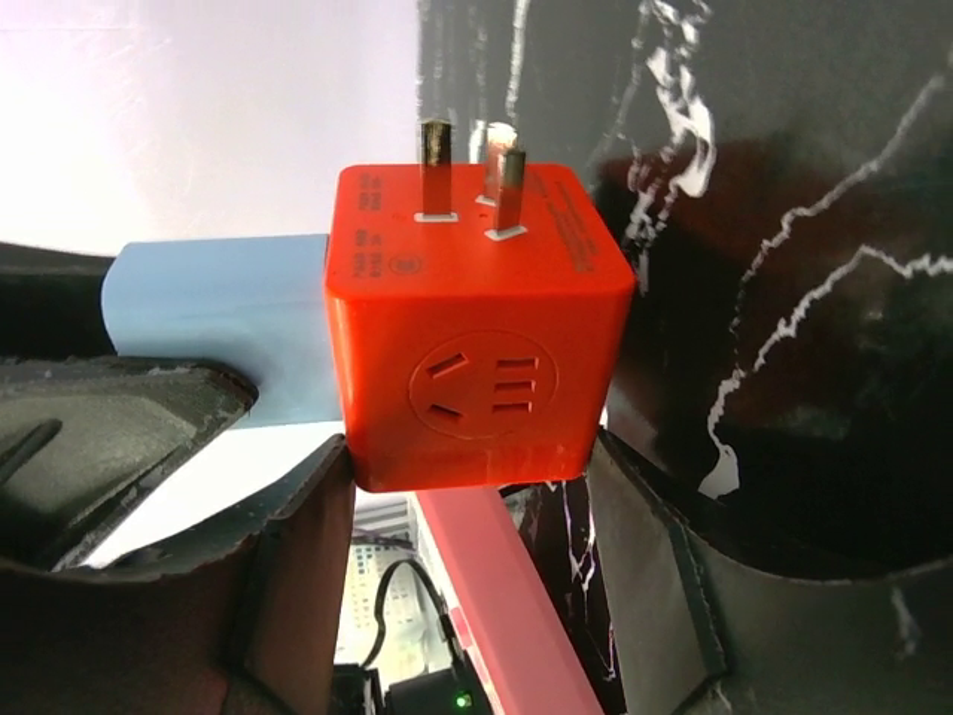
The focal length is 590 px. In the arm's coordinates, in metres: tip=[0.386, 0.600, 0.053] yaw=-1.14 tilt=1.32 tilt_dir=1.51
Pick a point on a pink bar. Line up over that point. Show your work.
Pink bar: at (533, 669)
Going straight down, the gripper lands at: (475, 439)
Error right in the image ≈ -0.001 m
Error up in the image ≈ -0.090 m
Image right, in the arm's axes = (cos(yaw), sin(yaw)) = (cos(-1.14), sin(-1.14)) = (0.418, -0.909)
Image up, in the arm's axes = (-sin(yaw), cos(yaw)) = (0.909, 0.418)
Move = error right · image right + error up · image up = -0.001 · (0.418, -0.909) + (-0.090) · (0.909, 0.418) = (-0.082, -0.037) m
New position = tip + move = (0.386, 0.600) + (-0.082, -0.037) = (0.304, 0.563) m
Distance to move = √((-0.082)² + (-0.037)²) = 0.090 m
Lined up before the move (within 0.02 m)? 0.090 ≥ 0.02, so no
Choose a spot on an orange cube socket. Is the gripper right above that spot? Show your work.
Orange cube socket: at (474, 341)
Going straight down, the gripper lands at: (475, 439)
Error right in the image ≈ 0.028 m
Error up in the image ≈ 0.037 m
Image right, in the arm's axes = (cos(yaw), sin(yaw)) = (cos(-1.14), sin(-1.14)) = (0.418, -0.909)
Image up, in the arm's axes = (-sin(yaw), cos(yaw)) = (0.909, 0.418)
Move = error right · image right + error up · image up = 0.028 · (0.418, -0.909) + 0.037 · (0.909, 0.418) = (0.045, -0.010) m
New position = tip + move = (0.386, 0.600) + (0.045, -0.010) = (0.431, 0.590) m
Distance to move = √(0.045² + (-0.010)²) = 0.046 m
Lined up (within 0.02 m)? 0.046 ≥ 0.02, so no
